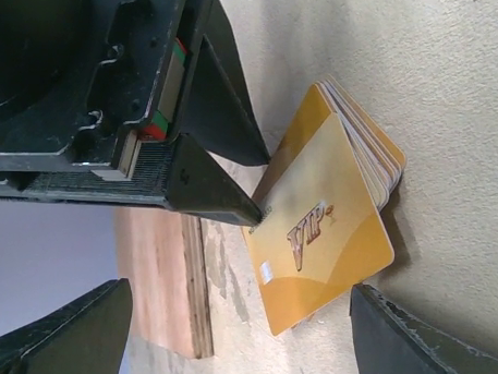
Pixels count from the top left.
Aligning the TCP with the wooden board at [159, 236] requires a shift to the left.
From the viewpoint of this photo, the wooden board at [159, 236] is 13.1 inches away.
